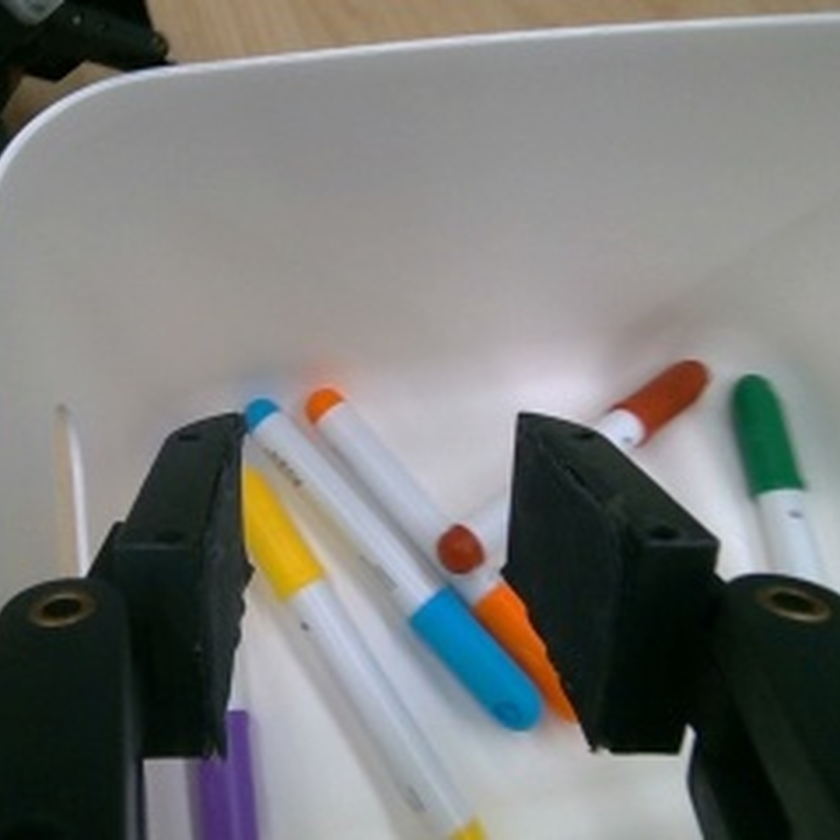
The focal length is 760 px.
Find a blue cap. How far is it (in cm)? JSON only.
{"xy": [446, 624], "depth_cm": 22.7}
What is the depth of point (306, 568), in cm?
23.9
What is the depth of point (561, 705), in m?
0.227
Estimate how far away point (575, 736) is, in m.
0.236
